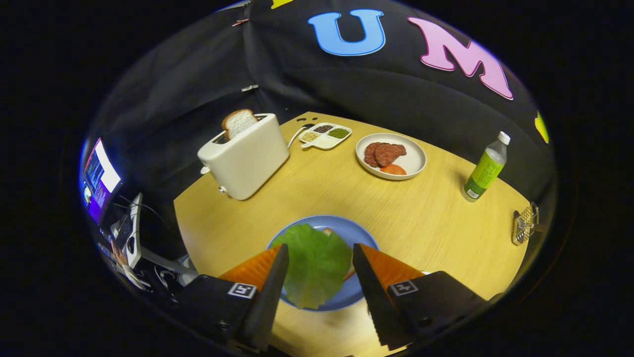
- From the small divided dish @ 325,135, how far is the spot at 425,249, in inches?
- 18 inches
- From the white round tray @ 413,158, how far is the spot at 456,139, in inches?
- 9 inches
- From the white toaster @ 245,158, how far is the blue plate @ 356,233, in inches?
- 11 inches
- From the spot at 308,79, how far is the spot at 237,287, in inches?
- 33 inches
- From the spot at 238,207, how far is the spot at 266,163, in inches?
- 6 inches
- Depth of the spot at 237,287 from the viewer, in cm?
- 6 centimetres
